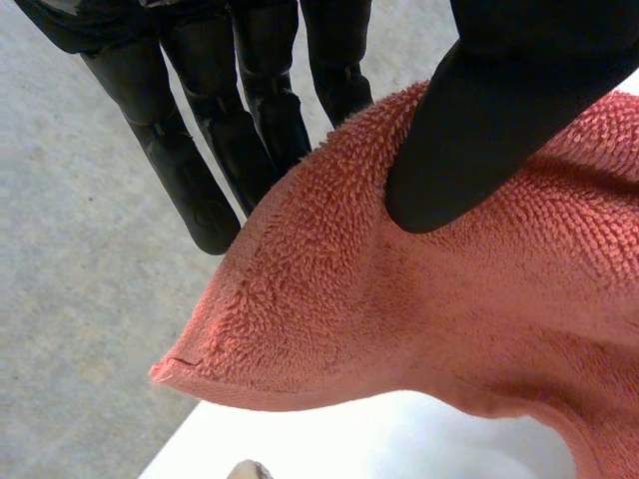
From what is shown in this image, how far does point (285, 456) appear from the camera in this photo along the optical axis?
361 millimetres

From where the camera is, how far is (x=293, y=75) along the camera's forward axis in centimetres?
68.0

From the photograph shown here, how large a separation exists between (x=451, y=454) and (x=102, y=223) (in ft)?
1.712

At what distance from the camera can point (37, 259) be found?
518 mm

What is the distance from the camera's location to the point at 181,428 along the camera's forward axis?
585 mm

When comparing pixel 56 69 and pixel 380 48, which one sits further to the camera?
pixel 380 48

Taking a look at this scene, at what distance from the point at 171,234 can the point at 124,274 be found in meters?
0.088

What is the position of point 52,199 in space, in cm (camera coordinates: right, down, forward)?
(-36.2, -5.9, 52.5)

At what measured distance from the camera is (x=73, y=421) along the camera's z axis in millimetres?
535

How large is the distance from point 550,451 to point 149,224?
21.52 inches

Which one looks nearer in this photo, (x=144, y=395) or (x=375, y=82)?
(x=144, y=395)

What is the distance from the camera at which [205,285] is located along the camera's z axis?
2.022 feet

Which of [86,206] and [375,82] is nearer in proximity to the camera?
[86,206]

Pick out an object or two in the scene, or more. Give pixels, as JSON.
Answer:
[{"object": "towel", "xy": [399, 319]}]

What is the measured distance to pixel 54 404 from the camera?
52.6cm

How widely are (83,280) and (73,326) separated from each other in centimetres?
6.4

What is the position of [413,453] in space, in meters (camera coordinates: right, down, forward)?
(0.065, 0.146, 0.269)

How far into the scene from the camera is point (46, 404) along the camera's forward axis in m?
0.522
